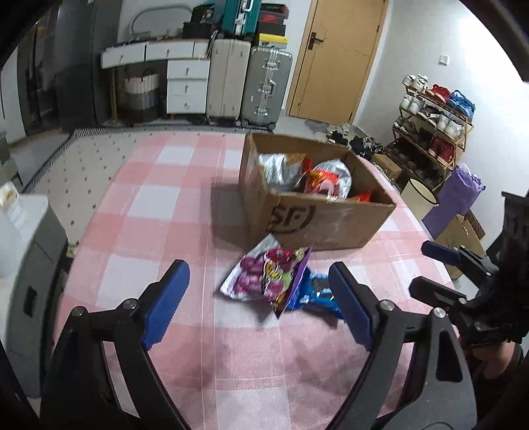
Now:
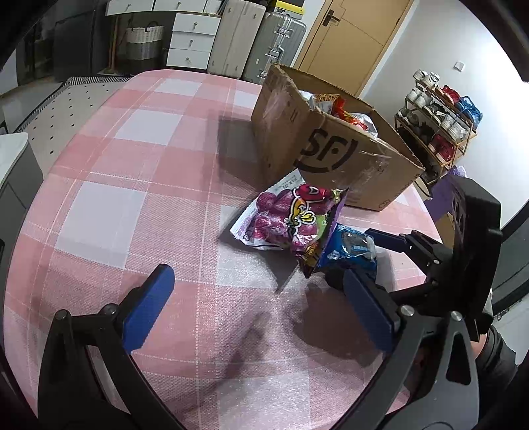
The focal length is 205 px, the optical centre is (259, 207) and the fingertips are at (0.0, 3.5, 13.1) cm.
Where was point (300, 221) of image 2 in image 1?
[269, 279]
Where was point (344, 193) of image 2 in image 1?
[308, 250]
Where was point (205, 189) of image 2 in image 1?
[203, 256]
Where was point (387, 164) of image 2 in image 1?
[351, 214]
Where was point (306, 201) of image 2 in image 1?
[276, 261]
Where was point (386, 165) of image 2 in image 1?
[350, 215]
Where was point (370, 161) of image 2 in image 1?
[334, 215]
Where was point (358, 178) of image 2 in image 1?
[327, 229]
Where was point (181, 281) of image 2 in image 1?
[189, 325]
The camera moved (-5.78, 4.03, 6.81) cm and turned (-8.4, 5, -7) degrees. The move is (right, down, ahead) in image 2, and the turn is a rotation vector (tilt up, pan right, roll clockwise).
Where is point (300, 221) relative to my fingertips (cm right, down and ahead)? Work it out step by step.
Same point in image 1: (269, 279)
Lens distortion: small
Corrected for the turn = (269, 279) rotated by (8.4, -5, 7) degrees = (244, 246)
Parallax in x = 244 - 300 = -56 px
Pixels from centre = 244 - 259 = -15 px
Depth = (focal length * move right - pixels from centre * move ahead) / parallax = (205 * (-5.78) - (-15) * 6.81) / (-56) = (-1184.9 - (-102.15)) / (-56) = -1082.75 / (-56) = 19.3 cm
Right of the camera = (x - centre x) * depth / focal length = (300 - 259) * 19.3 / 205 = 3.9 cm
Down from the camera = (y - centre y) * depth / focal length = (221 - 207) * 19.3 / 205 = 1.3 cm
From the fingertips = (right, down, depth) - fingertips = (3.9, 1.3, 19.3) - (0.0, 3.5, 13.1) = (3.9, -2.2, 6.2) cm
Would closing now pinch that exact spot? no
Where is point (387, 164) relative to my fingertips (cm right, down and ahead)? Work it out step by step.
Same point in image 1: (351, 214)
Lens distortion: too large to triangulate
Depth by eye ~ 23.5 cm
Right of the camera ~ 17.5 cm
Down from the camera ~ -5.9 cm
From the fingertips = (right, down, depth) - fingertips = (17.5, -5.9, 23.5) - (0.0, 3.5, 13.1) = (17.5, -9.4, 10.4) cm
Would closing now pinch that exact spot? no
